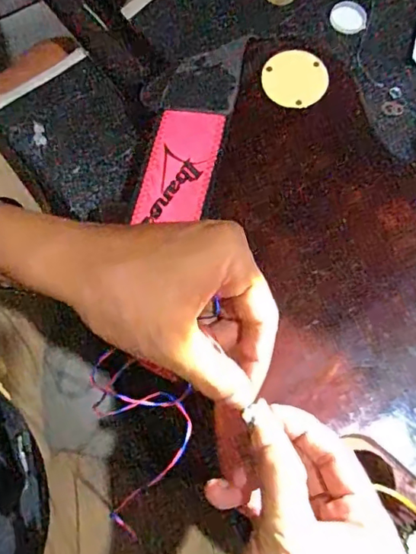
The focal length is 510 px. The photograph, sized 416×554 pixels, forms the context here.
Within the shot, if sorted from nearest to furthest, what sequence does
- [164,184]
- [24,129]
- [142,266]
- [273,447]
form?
[142,266] < [273,447] < [164,184] < [24,129]

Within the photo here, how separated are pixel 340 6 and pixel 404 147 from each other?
0.158 meters

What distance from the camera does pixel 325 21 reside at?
18.85 inches

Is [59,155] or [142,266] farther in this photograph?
[59,155]

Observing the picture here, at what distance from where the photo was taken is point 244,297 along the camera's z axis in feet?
0.893

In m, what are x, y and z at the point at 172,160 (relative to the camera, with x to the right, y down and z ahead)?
(-0.027, -0.087, 0.376)

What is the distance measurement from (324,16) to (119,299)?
0.384 meters

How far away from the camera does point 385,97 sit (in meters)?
0.468

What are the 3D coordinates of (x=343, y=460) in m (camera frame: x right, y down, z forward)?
(0.070, 0.095, 0.285)

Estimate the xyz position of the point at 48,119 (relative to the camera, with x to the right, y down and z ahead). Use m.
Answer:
(-0.139, -0.137, 0.430)

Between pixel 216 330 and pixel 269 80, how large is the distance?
8.61 inches

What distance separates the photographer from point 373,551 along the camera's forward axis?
0.257 m

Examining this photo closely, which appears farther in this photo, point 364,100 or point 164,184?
point 364,100

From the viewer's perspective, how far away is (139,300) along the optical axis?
247mm

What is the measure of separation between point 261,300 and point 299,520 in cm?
10.4

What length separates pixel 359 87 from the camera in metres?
0.469

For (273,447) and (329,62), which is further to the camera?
(329,62)

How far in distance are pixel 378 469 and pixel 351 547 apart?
9.8 cm

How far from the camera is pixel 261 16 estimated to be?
480 mm

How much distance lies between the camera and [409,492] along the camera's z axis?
340 millimetres

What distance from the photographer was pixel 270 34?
47.1 centimetres

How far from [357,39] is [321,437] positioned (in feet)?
1.233

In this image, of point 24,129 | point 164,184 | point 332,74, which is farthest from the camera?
point 332,74
